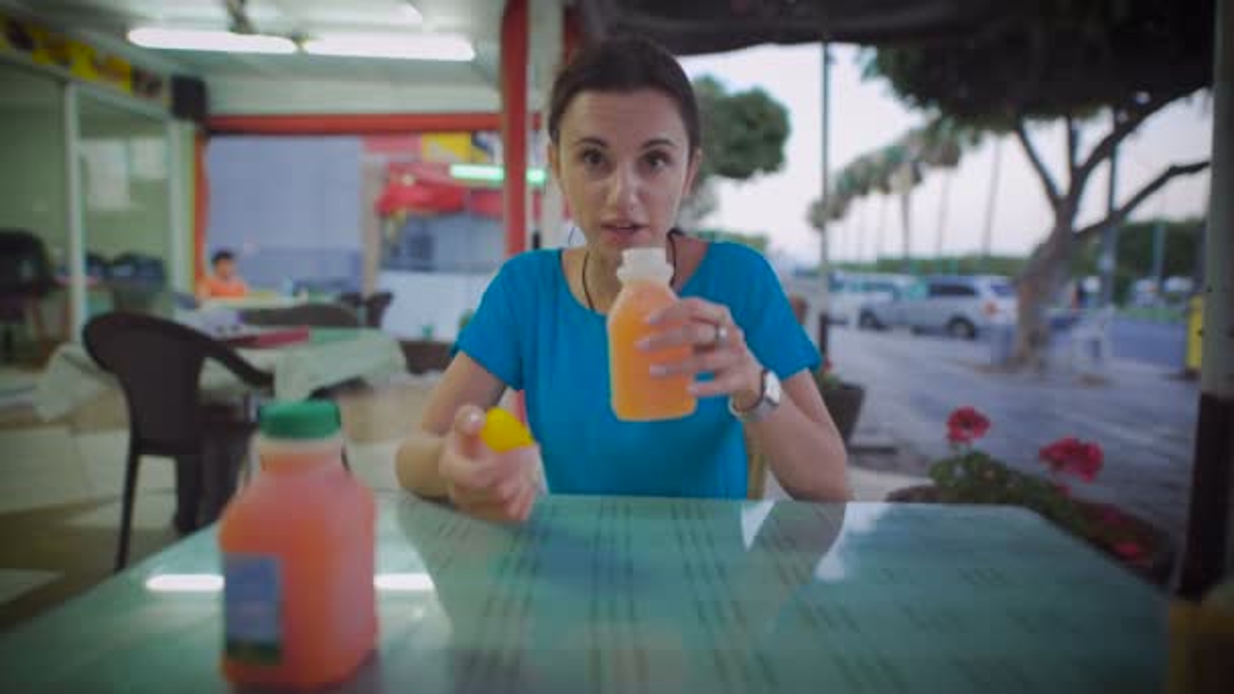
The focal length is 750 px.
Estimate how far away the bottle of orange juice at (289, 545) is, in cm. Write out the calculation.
Endpoints: (294, 401), (300, 689)
Real span ~ 20.7 cm
Apparent span = sqrt((300 - 294)**2 + (689 - 401)**2) = 288 px
Depth = focal length * real span / apparent span = 750 * 20.7 / 288 = 53.9 cm
